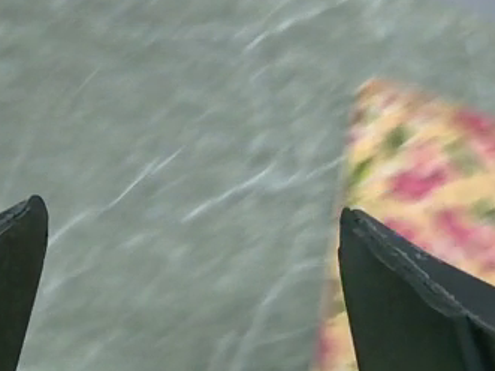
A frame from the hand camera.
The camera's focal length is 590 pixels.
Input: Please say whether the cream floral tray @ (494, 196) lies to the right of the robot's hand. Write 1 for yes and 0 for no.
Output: 1
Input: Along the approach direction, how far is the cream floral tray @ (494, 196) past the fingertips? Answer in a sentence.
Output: The approach-axis offset between the TCP and the cream floral tray @ (494, 196) is 19.8cm.
